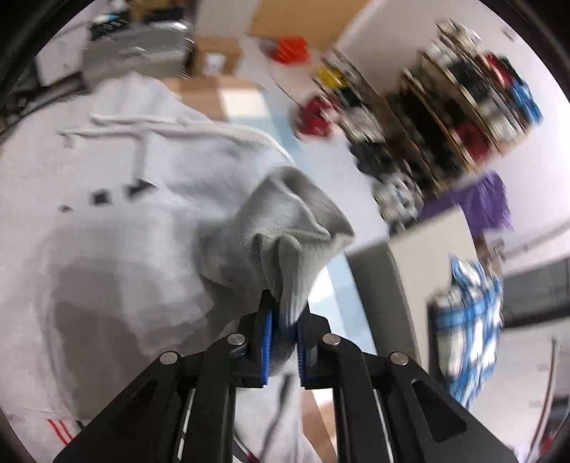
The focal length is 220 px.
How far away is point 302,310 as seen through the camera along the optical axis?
10.6cm

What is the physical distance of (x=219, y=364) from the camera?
69 mm

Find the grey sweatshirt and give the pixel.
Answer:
(118,213)

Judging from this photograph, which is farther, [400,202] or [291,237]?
[400,202]

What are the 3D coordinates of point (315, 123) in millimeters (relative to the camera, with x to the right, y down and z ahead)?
(141, -572, 934)

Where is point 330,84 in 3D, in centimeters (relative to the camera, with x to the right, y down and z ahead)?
(29.2, -105.4, 115.8)

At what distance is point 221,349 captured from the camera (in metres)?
0.077

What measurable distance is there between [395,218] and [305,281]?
1173 mm

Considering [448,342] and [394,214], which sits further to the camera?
[394,214]

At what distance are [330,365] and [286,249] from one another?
0.059 meters

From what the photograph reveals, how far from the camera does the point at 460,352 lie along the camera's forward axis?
0.997 ft

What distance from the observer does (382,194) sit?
107.6 cm

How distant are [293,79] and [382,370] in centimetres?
156.1

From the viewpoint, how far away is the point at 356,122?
1126mm

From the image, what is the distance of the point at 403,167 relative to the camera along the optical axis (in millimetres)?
1179

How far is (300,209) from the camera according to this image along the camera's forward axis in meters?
0.132

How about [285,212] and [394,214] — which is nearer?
[285,212]

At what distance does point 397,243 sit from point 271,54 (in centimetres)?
159.8
